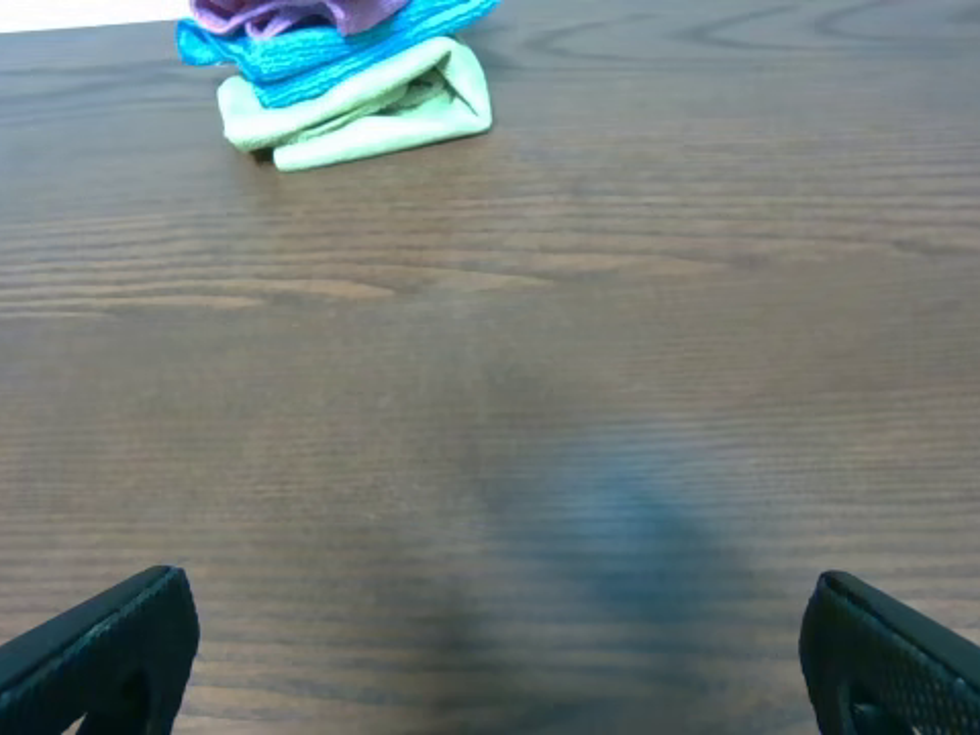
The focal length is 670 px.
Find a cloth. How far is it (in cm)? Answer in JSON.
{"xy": [413, 103], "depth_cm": 38.9}
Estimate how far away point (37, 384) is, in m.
0.289
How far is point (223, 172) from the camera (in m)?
0.389
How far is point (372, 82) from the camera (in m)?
0.365
